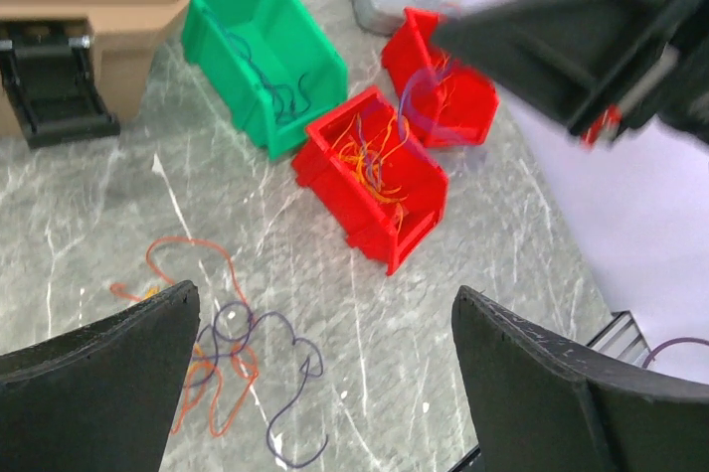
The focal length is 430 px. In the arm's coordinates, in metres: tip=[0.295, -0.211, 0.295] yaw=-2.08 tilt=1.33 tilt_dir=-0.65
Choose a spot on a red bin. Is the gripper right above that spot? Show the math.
Red bin: at (366, 209)
Where the gripper would land: (180, 369)
Offset right in the picture ≈ 0.150 m
Offset up in the picture ≈ 0.165 m
Picture right, in the arm's axes = (cos(yaw), sin(yaw)) = (cos(-2.08), sin(-2.08)) = (-0.487, -0.873)
Picture up, in the arm's axes = (-sin(yaw), cos(yaw)) = (0.873, -0.487)
Move = offset right × picture right + offset up × picture up = 0.150 × (-0.487, -0.873) + 0.165 × (0.873, -0.487) = (0.071, -0.211) m
New position = tip + move = (0.295, -0.211) + (0.071, -0.211) = (0.366, -0.422) m
Length of the move = √(0.071² + (-0.211)²) = 0.223 m
Lined up (within 0.02 m)? 0.223 ≥ 0.02, so no
